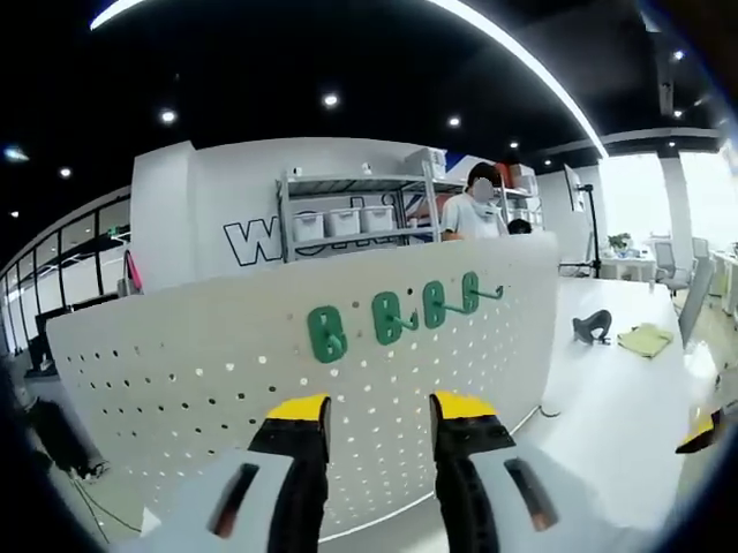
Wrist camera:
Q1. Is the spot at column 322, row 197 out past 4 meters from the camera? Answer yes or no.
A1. no

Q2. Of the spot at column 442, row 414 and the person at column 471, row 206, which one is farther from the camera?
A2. the person at column 471, row 206

